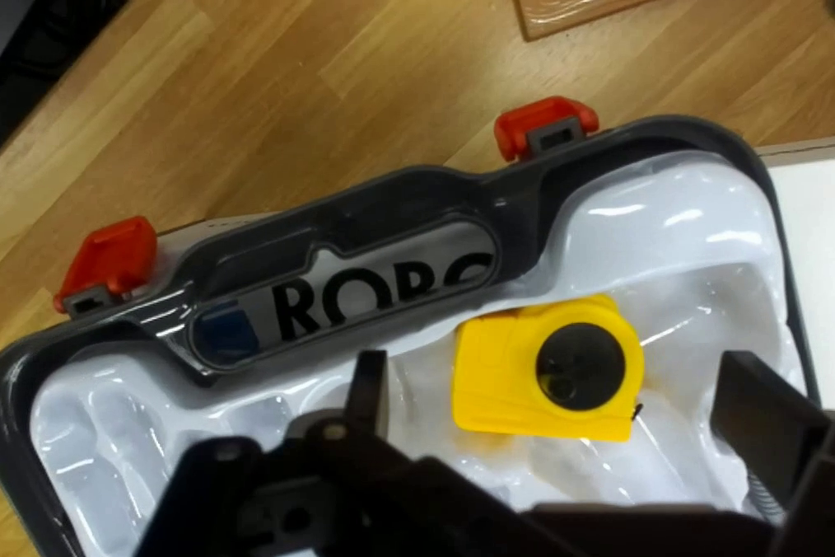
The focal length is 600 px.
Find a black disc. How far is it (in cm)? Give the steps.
Position in the image: (548, 370)
Edges: (536, 367), (626, 367)
Apparent size = 626 − 536 = 90 px
Real size ≈ 3.1 cm
Depth = focal length × real size / apparent size = 600 × 3.1 / 90 = 20.7 cm
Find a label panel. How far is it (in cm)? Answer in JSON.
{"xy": [358, 292], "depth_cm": 24.5}
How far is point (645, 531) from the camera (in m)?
0.092
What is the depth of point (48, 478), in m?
0.226
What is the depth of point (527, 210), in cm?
19.7
